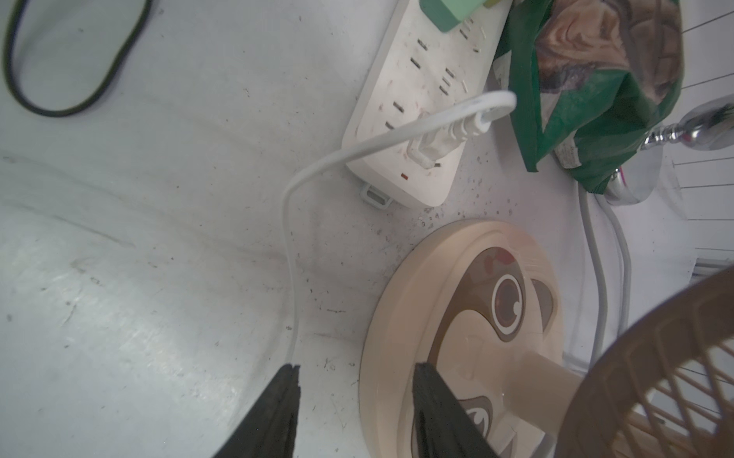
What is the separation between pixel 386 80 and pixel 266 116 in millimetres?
71

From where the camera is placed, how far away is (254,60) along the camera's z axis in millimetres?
142

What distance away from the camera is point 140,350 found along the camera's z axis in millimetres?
120

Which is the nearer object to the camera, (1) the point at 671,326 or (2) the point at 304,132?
(1) the point at 671,326

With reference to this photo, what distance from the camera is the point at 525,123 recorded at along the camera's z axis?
0.600 feet

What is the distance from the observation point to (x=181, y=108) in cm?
12.6

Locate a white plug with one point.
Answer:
(430,143)

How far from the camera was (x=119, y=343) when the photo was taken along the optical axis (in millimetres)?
117

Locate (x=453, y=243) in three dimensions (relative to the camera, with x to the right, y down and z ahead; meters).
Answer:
(0.061, 0.010, 0.188)

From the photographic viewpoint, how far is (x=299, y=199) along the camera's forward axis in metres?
0.15

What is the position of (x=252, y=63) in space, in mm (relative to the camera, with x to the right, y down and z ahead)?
(-63, -84, 141)

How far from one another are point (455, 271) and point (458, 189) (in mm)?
70

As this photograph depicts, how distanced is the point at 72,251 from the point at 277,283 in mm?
87

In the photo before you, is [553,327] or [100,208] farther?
[553,327]

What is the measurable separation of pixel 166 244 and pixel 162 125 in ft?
0.17

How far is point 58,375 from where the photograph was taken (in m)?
0.11

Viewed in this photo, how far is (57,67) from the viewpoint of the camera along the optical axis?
0.11 metres

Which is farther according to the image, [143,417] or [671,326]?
[143,417]
